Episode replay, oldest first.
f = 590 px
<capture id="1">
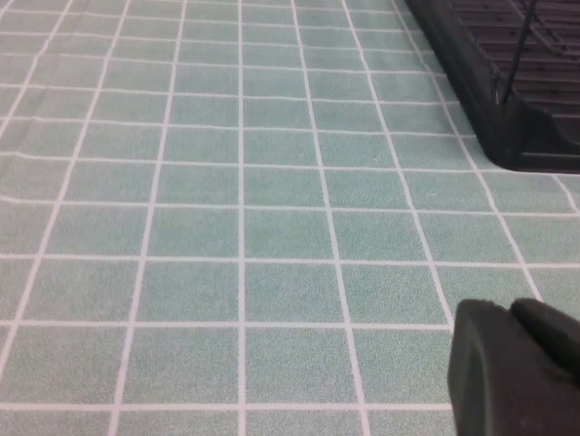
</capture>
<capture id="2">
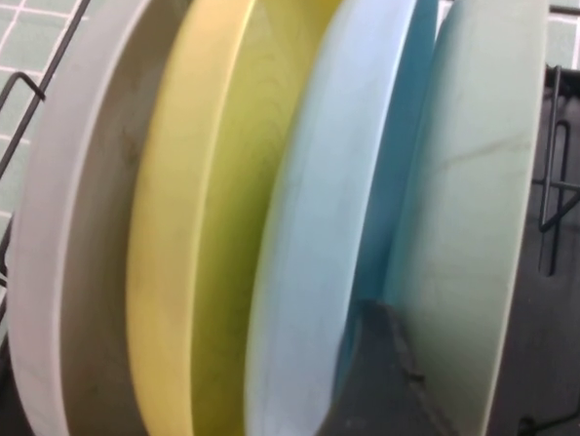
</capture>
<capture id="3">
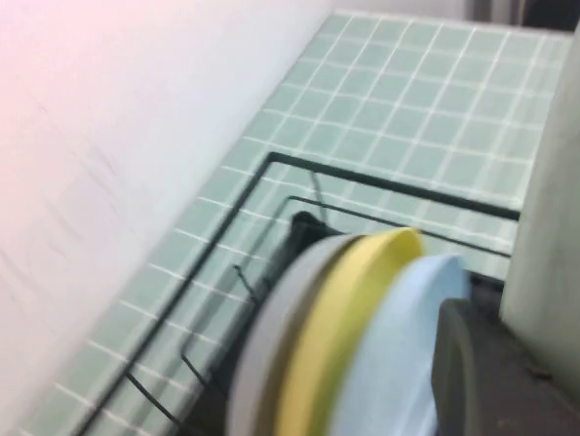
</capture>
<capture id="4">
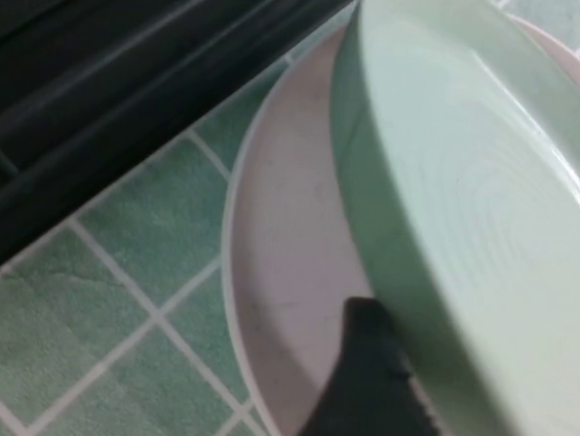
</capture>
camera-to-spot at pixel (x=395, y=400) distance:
7.6 centimeters.
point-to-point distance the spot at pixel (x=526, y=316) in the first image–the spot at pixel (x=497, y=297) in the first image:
20.3 centimeters.
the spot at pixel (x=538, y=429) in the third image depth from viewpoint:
6.9 centimeters.
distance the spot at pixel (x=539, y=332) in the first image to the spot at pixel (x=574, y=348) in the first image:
0.7 centimeters.
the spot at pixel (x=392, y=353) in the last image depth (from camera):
9.1 centimeters.
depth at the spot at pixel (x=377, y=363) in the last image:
8.6 centimeters.
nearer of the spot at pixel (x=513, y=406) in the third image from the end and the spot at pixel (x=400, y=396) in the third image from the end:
The spot at pixel (x=400, y=396) in the third image from the end.
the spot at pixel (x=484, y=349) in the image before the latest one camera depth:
9.2 centimeters.
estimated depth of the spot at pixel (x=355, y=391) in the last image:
7.8 centimeters.
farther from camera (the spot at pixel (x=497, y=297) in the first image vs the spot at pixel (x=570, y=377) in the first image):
The spot at pixel (x=497, y=297) in the first image.
